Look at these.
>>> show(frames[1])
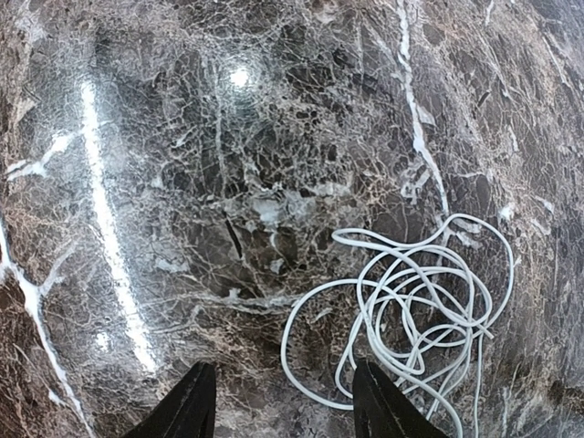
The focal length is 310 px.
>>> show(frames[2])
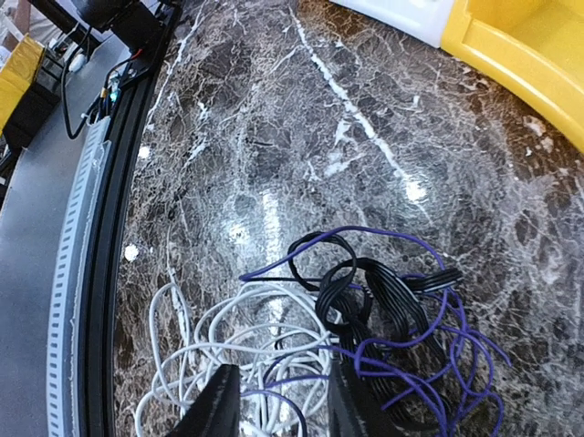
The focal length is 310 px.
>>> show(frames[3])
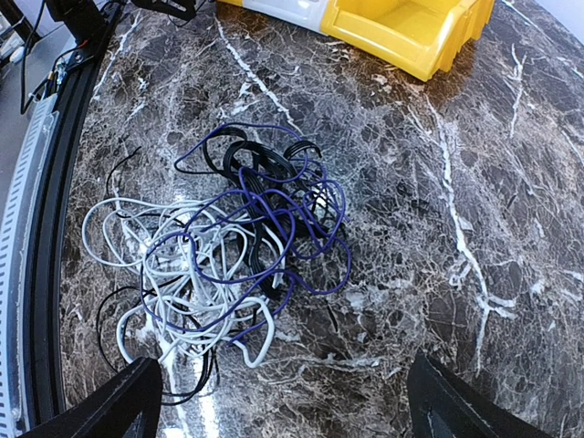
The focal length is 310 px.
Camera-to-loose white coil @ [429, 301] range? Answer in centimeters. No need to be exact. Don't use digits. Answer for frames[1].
Fourteen centimetres
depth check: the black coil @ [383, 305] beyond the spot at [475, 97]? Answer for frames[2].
No
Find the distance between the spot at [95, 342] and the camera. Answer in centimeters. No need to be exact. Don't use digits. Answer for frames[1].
Thirteen centimetres
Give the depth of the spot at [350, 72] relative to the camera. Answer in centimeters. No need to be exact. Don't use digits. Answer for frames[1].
Fourteen centimetres
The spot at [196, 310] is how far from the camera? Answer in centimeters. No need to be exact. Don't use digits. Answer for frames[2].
Twenty centimetres
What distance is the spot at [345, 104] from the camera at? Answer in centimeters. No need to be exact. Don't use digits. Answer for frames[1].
Fourteen centimetres
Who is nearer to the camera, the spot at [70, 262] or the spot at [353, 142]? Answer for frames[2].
The spot at [353, 142]
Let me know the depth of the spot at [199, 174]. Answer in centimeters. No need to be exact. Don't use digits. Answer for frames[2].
Twenty-four centimetres
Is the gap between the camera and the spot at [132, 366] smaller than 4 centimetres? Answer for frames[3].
No
